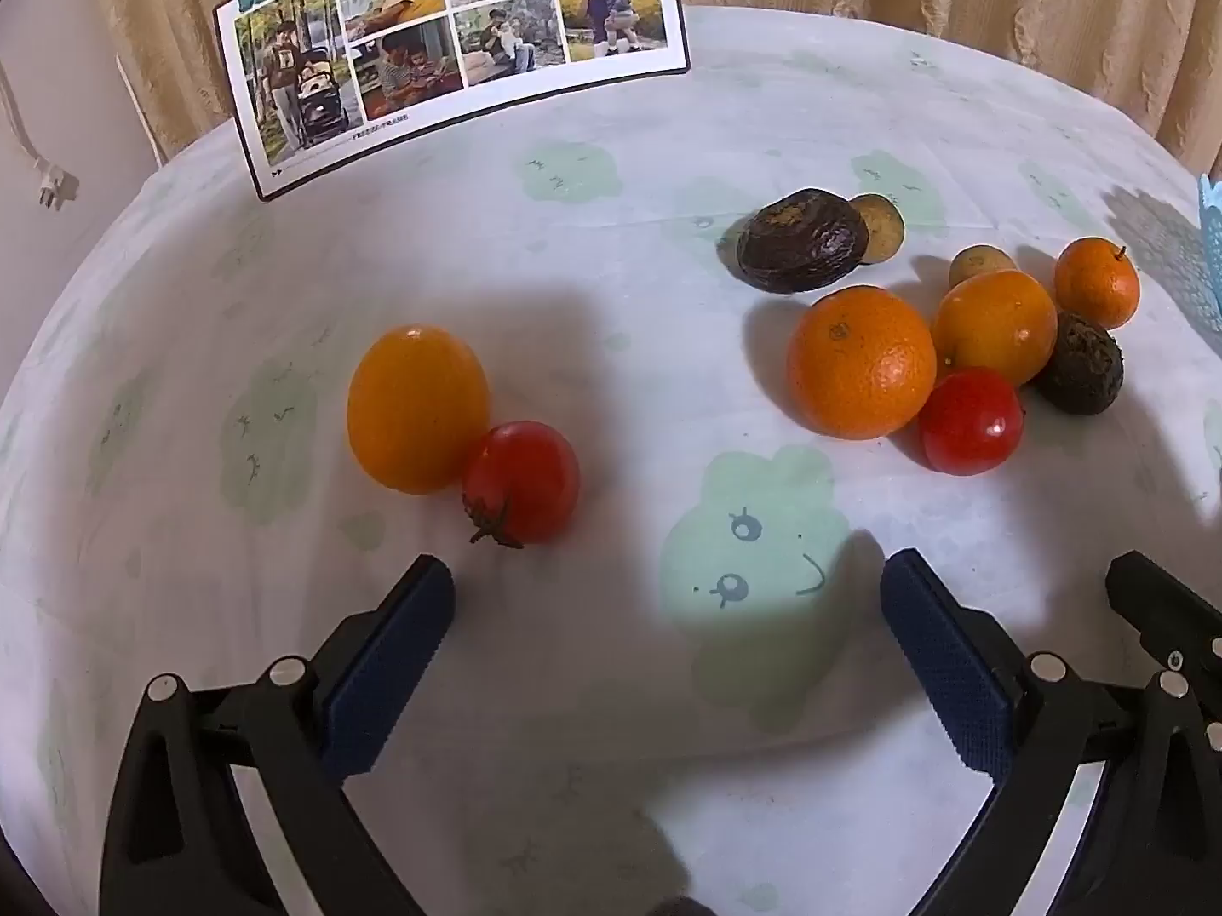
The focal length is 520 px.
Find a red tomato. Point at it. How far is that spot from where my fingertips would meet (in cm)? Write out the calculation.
Where the fingertips would meet: pixel (665, 545), depth ≈ 13.1 cm
Red tomato: pixel (519, 483), depth ≈ 10.4 cm
Ahead = object depth - fingertip depth = 10.4 - 13.1 = -2.7 cm
Right of the fingertips ≈ -3.0 cm
Down from the fingertips ≈ -2.0 cm
Distance = √(ahead² + right² + down²) = √((-2.7)² + (-3.0)² + (-2.0)²) = 4.5 cm
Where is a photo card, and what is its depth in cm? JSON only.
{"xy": [450, 35], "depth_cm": 23.3}
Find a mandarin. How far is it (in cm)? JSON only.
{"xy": [1096, 282], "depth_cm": 14.4}
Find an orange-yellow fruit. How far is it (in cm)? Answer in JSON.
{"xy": [415, 409], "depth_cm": 10.5}
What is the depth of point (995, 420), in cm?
10.9
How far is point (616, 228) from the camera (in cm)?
18.9
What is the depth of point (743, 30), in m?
0.337
